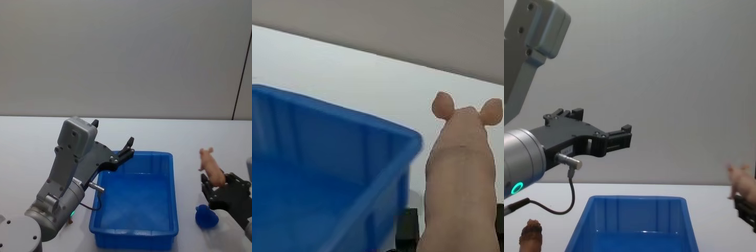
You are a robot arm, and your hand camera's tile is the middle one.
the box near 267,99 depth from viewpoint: 0.383 metres.
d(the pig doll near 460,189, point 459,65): 0.429 metres.
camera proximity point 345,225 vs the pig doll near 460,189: The pig doll near 460,189.
